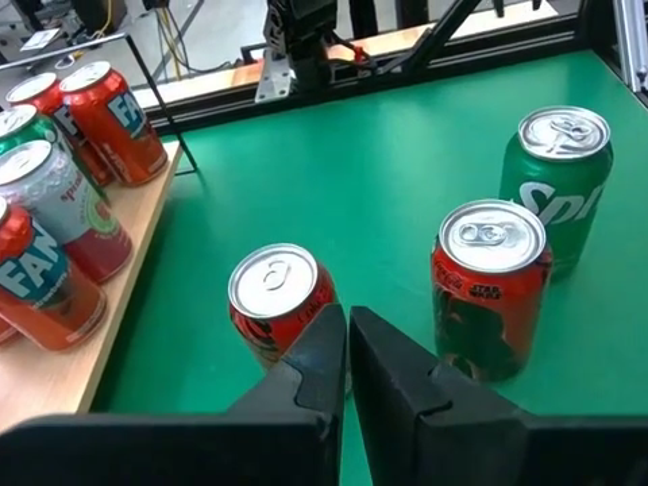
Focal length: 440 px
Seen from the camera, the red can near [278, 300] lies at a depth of 242 millimeters.
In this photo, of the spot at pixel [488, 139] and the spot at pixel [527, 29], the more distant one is the spot at pixel [527, 29].
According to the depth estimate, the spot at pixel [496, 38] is 603 millimeters from the camera.
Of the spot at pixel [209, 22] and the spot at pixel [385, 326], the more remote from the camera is the spot at pixel [209, 22].
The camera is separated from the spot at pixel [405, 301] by 370 millimeters.
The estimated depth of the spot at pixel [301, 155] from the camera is 543 millimeters.
